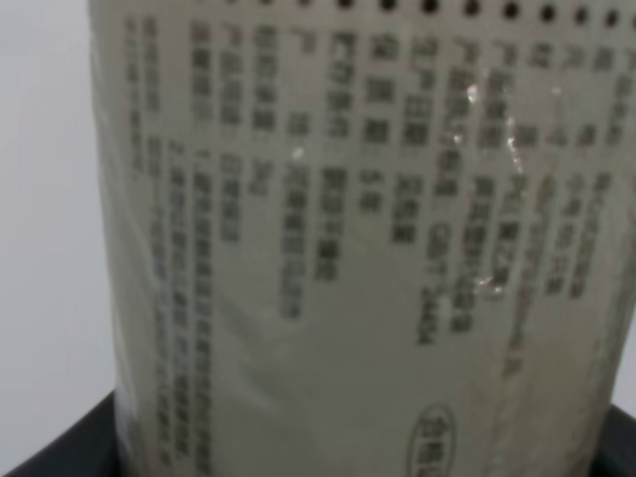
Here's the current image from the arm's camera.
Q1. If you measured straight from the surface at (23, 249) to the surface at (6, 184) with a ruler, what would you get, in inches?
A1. Somewhere around 2.1 inches.

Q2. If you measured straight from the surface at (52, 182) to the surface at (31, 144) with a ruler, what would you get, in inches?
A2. Somewhere around 1.4 inches.

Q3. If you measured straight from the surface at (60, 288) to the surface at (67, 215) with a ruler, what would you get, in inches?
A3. Somewhere around 2.0 inches.

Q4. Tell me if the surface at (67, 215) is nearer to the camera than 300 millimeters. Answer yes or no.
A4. No

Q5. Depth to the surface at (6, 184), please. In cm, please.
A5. Estimated at 43.2 centimeters.

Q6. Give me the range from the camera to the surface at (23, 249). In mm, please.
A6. The depth is 415 millimeters.

